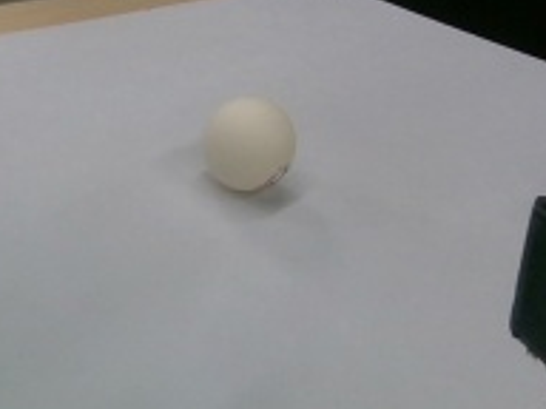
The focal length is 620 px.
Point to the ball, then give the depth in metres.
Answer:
(248,143), 0.246 metres

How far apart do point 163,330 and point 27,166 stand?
10.5 cm

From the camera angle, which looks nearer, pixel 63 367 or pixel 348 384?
pixel 63 367

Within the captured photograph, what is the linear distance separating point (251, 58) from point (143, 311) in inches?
8.87

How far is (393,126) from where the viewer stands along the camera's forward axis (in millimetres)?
346

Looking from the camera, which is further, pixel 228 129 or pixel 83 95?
pixel 83 95

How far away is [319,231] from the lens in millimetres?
258

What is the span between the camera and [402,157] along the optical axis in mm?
320

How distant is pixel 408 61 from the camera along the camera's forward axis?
42.5 centimetres

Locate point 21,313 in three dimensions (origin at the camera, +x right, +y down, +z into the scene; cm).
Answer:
(-8.1, 3.5, 18.9)

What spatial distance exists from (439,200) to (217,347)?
14.1 cm

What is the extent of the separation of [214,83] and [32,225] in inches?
6.19

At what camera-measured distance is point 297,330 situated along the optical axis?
211 millimetres

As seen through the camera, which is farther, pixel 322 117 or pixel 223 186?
pixel 322 117

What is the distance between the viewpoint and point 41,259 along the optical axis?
210 mm

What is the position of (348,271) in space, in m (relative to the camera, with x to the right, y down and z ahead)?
(0.027, 0.025, 0.242)

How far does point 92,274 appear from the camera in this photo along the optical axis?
0.210 m

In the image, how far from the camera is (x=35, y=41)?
1.154ft
